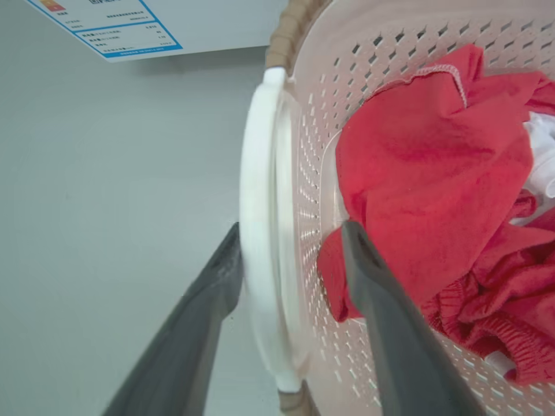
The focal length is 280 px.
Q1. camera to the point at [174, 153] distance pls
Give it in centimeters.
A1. 26.0 cm or so.

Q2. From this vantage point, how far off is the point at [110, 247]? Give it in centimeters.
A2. Maybe 25.7 cm.

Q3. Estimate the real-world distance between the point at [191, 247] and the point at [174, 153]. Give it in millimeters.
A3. The distance is about 85 mm.

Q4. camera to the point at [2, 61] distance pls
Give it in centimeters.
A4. It's roughly 27.5 cm from the lens.

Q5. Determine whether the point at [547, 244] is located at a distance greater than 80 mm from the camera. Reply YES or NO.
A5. YES

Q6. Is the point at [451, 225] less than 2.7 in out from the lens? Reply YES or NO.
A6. NO

